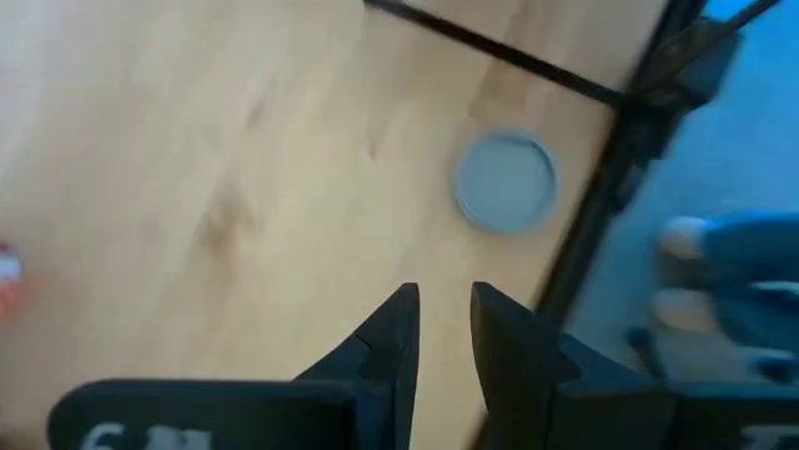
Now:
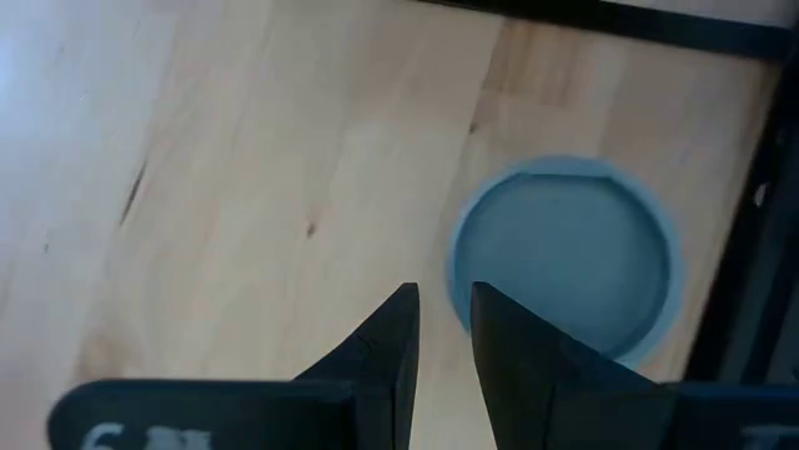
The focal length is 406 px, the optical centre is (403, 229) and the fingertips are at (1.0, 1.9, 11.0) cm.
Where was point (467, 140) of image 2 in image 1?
[466, 119]
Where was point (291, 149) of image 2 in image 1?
[364, 105]
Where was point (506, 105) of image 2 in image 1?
[488, 104]
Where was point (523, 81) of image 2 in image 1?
[499, 93]
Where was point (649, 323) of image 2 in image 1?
[540, 208]
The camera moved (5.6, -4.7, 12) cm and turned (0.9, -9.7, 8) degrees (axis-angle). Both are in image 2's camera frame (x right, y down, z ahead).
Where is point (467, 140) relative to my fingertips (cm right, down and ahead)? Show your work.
Match in image 1: (466, 119)
Lens distortion: small
Without the rotation = (466, 119) rotated by (-0.9, 9.7, -8) degrees = (522, 109)
Shift in x = 522 - 467 = 55 px
Pixels from centre = 522 - 403 = 119 px
Depth = (focal length · move right - pixels from centre · move ahead) / shift = (406 · 5.6 - 119 · 12) / 55 = (2273.6 - 1428) / 55 = 845.6 / 55 = 15.4 cm
Right of the camera = (x - centre x) · depth / focal length = (467 - 403) · 15.4 / 406 = 2.4 cm
Down from the camera = (y - centre y) · depth / focal length = (140 - 229) · 15.4 / 406 = -3.4 cm
Offset = (right, down, depth) - fingertips = (2.4, -3.4, 15.4) - (1.0, 1.9, 11.0) = (1.4, -5.3, 4.4) cm
Would the fingertips close on that exact spot? no
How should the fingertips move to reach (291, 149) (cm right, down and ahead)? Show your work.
Match in image 1: (364, 105)
Lens distortion: small
Without the rotation = (364, 105) rotated by (-0.9, 9.7, -8) degrees = (416, 114)
Shift in x = 416 - 291 = 125 px
Pixels from centre = 416 - 403 = 13 px
Depth = (focal length · move right - pixels from centre · move ahead) / shift = (406 · 5.6 - 13 · 12) / 125 = (2273.6 - 156) / 125 = 2117.6 / 125 = 16.9 cm
Right of the camera = (x - centre x) · depth / focal length = (291 - 403) · 16.9 / 406 = -4.7 cm
Down from the camera = (y - centre y) · depth / focal length = (149 - 229) · 16.9 / 406 = -3.3 cm
Offset = (right, down, depth) - fingertips = (-4.7, -3.3, 16.9) - (1.0, 1.9, 11.0) = (-5.7, -5.2, 5.9) cm
Would the fingertips close on that exact spot? no
